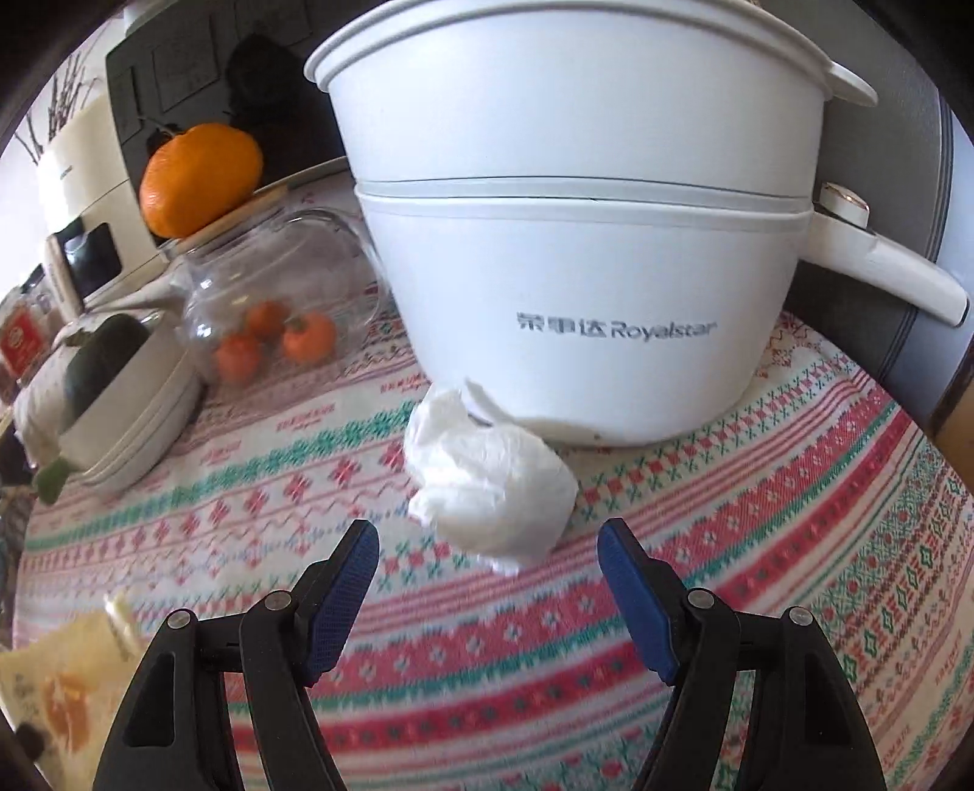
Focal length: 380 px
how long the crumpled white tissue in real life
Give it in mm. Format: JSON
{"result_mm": 72}
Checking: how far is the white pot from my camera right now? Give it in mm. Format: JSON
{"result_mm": 97}
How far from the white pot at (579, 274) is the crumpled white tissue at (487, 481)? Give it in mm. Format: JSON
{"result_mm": 68}
